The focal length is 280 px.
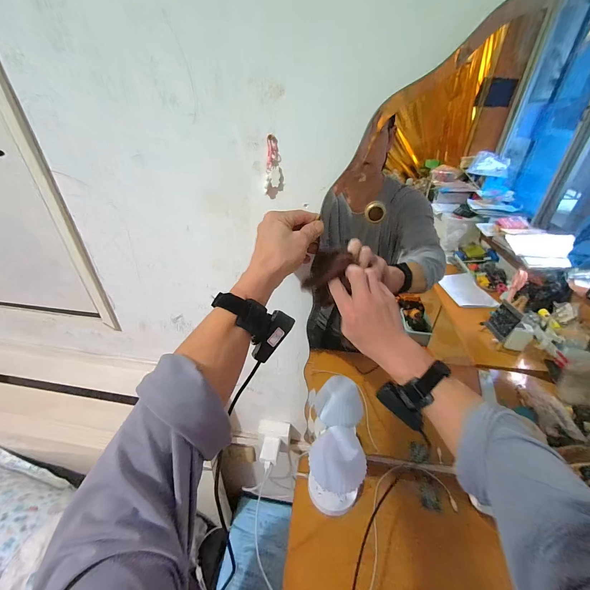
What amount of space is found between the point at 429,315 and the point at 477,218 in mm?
796

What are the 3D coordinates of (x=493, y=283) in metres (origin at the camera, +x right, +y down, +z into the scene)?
(1.136, -0.064, 1.583)

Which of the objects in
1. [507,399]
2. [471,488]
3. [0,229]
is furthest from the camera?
[507,399]

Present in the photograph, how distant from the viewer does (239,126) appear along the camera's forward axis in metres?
0.39

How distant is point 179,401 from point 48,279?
2.018 ft

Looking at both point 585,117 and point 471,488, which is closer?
point 471,488

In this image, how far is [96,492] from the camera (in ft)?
0.67

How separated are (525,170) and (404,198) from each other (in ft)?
6.81

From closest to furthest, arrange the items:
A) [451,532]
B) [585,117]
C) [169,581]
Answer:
[169,581]
[451,532]
[585,117]

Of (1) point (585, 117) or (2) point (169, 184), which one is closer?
(2) point (169, 184)

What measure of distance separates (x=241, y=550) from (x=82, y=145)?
4.185 ft

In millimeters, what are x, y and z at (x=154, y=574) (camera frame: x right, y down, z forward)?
(-91, 182, 180)

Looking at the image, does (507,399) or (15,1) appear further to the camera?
(507,399)

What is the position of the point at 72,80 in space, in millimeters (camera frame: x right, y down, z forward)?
(-315, -303, 391)

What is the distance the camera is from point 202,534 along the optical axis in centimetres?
95.0

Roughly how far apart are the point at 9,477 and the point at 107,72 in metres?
1.11

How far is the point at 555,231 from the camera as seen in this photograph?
1815 millimetres

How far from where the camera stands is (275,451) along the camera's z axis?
734 millimetres

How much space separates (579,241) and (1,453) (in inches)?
88.48

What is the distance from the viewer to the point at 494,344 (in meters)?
1.19

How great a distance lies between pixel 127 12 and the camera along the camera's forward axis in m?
0.34

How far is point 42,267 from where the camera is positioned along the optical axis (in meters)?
0.61

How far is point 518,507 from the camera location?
267 millimetres
